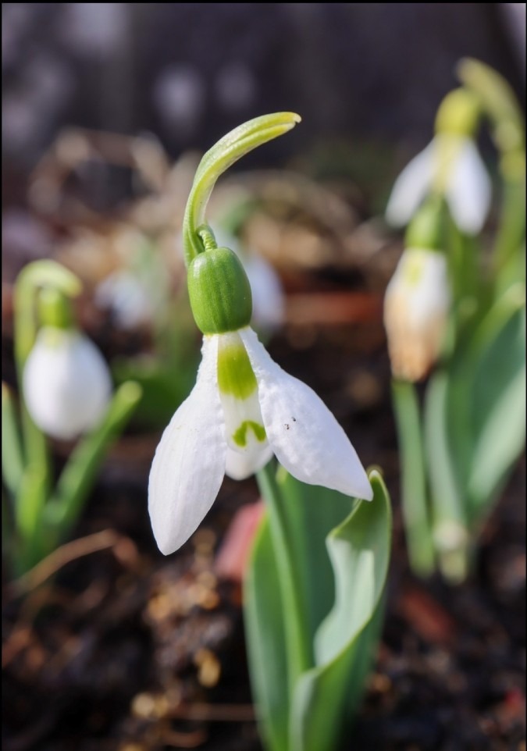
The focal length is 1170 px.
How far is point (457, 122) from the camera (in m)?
0.210
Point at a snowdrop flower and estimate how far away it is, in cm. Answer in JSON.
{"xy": [240, 414], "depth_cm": 11.7}
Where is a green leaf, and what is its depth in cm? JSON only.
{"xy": [414, 478], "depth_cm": 19.4}
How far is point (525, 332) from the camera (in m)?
0.169
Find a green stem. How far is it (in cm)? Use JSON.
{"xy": [286, 576], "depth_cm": 13.6}
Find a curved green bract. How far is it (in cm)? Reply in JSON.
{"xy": [222, 164], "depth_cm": 10.9}
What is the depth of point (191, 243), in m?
0.116
